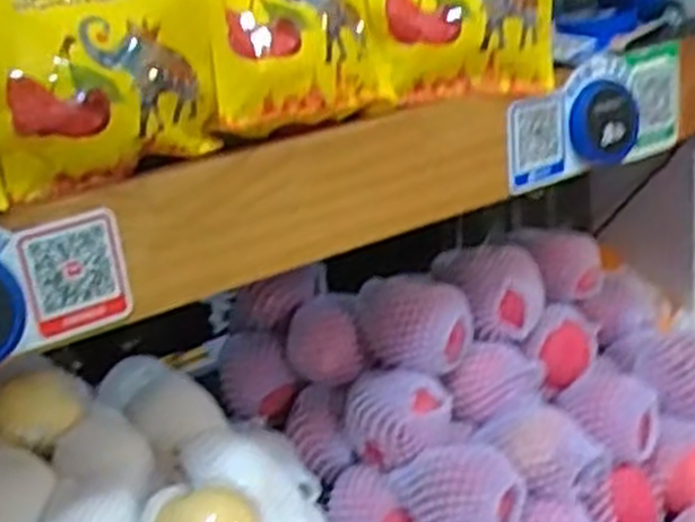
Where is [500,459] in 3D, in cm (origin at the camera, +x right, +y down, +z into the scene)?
(13.4, 17.4, 79.5)

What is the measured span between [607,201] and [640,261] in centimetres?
8.9

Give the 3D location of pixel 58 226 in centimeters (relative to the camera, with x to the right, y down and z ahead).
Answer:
(-18.9, -2.3, 59.3)

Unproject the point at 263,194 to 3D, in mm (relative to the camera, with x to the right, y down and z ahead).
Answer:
(-63, -49, 678)

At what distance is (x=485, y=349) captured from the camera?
88.0cm

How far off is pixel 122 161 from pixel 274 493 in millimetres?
314

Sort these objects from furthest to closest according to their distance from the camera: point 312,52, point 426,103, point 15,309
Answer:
1. point 426,103
2. point 312,52
3. point 15,309

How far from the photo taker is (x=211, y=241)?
2.176 feet

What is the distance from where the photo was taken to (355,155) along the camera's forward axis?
72.2 cm

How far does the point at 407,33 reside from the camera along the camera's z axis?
723mm

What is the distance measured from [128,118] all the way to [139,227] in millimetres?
75

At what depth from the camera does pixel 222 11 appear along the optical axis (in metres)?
0.642

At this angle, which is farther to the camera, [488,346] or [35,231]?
[488,346]

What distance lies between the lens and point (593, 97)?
80.7 cm

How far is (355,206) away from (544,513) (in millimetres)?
315

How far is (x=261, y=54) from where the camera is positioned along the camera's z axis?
66.1 centimetres

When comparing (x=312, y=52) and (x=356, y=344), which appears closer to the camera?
(x=312, y=52)

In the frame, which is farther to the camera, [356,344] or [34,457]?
[356,344]

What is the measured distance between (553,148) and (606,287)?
0.323 metres

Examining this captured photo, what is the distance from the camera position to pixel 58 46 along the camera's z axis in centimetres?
57.6

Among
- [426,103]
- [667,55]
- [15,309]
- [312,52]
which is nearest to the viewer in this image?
[15,309]

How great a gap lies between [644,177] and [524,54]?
1.473 ft

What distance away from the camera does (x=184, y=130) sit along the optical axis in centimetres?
64.2
